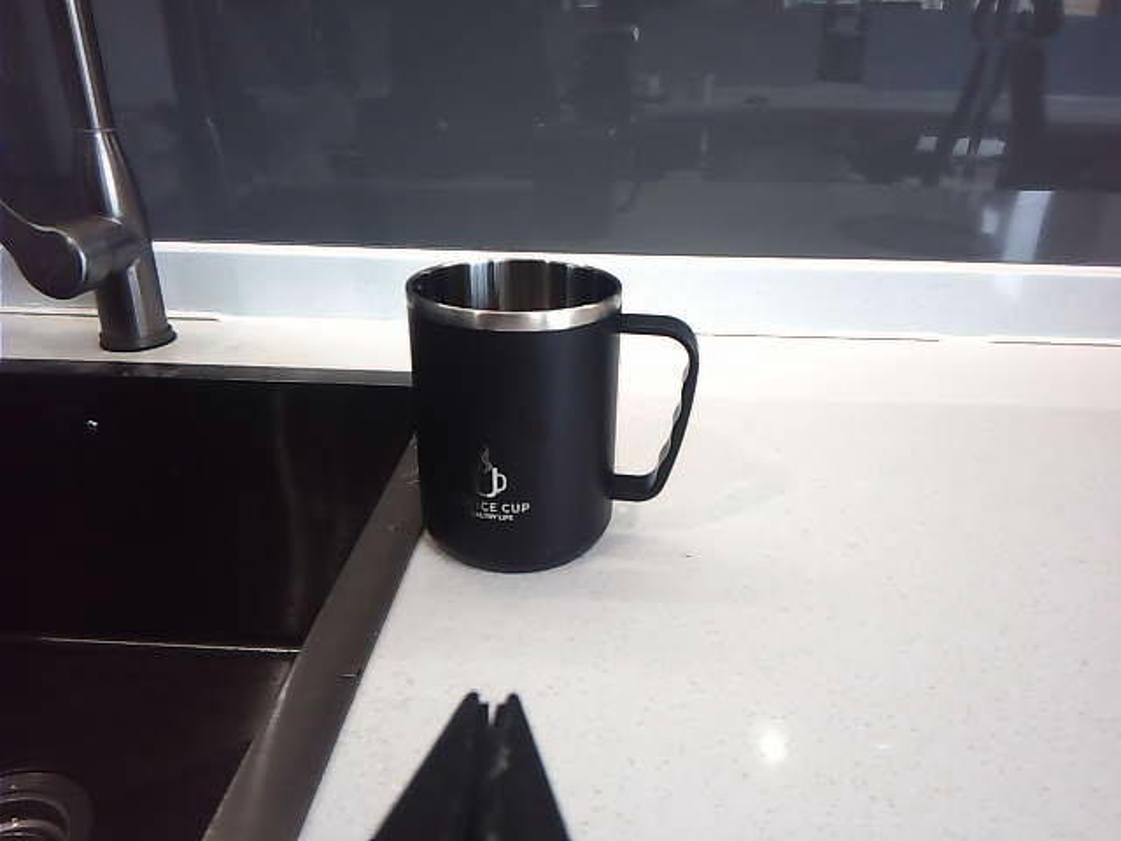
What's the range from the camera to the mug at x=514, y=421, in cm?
28.9 cm.

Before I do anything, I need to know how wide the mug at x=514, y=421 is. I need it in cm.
11.1 cm.

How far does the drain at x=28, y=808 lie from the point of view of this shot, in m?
0.227 m.

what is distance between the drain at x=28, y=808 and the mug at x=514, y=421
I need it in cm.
18.6 cm.

